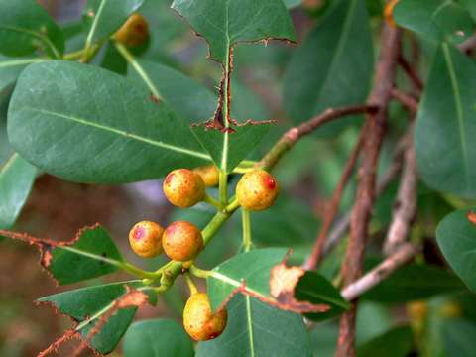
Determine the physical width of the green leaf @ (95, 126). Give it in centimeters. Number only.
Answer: 2.6
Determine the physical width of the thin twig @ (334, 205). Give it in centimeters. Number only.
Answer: 0.3
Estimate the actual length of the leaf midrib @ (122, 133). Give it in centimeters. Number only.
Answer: 4.4
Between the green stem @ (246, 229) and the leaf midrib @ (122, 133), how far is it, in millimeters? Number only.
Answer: 36
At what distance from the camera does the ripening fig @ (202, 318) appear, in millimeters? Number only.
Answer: 217
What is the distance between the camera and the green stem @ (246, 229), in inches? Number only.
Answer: 9.7
